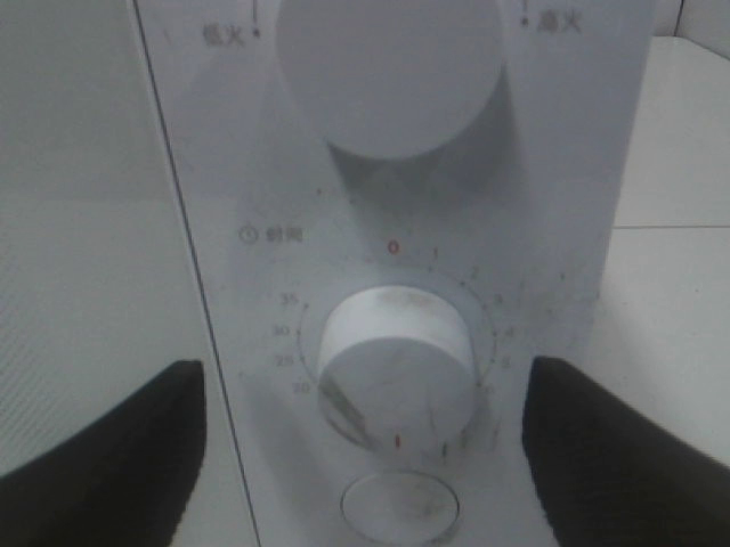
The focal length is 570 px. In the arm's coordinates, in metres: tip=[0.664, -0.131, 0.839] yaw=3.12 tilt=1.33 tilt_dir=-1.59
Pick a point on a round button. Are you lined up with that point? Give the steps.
Round button: at (398, 506)
Where the gripper would land if it went straight down: (365, 441)
Offset right in the image ≈ 0.011 m
Offset up in the image ≈ 0.016 m (measured in the arm's xy plane; from this camera angle, the point appears below the landing spot)
Image right, in the arm's axes = (cos(yaw), sin(yaw)) = (cos(3.12), sin(3.12)) = (-1.000, 0.022)
Image up, in the arm's axes = (-sin(yaw), cos(yaw)) = (-0.022, -1.000)
Move = offset right * image right + offset up * image up = 0.011 * (-1.000, 0.022) + 0.016 * (-0.022, -1.000) = (-0.011, -0.016) m
Goal = tip + move = (0.664, -0.131) + (-0.011, -0.016) = (0.653, -0.147) m
Length of the move = sqrt((-0.011)^2 + (-0.016)^2) = 0.019 m
Lined up (within 0.02 m)? 0.019 < 0.02, so yes
